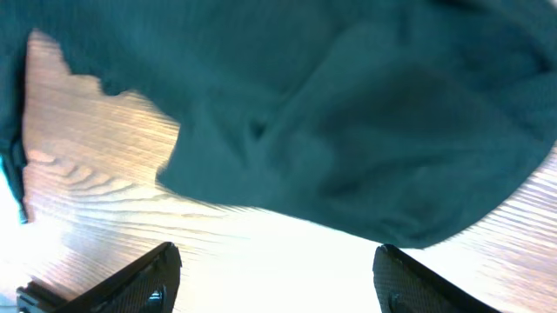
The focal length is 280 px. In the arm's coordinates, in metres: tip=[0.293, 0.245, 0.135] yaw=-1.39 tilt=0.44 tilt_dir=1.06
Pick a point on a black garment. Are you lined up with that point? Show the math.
Black garment: at (362, 108)
Where the gripper would land: (337, 174)
Error right in the image ≈ 0.017 m
Error up in the image ≈ 0.052 m
Image right, in the arm's axes = (cos(yaw), sin(yaw)) = (cos(-1.39), sin(-1.39)) = (0.180, -0.984)
Image up, in the arm's axes = (-sin(yaw), cos(yaw)) = (0.984, 0.180)
Move = error right * image right + error up * image up = 0.017 * (0.180, -0.984) + 0.052 * (0.984, 0.180) = (0.054, -0.007) m
Target = tip + move = (0.293, 0.245) + (0.054, -0.007) = (0.347, 0.238) m
Distance to move = sqrt(0.054^2 + (-0.007)^2) = 0.054 m
Lined up (within 0.02 m)? 0.054 >= 0.02, so no
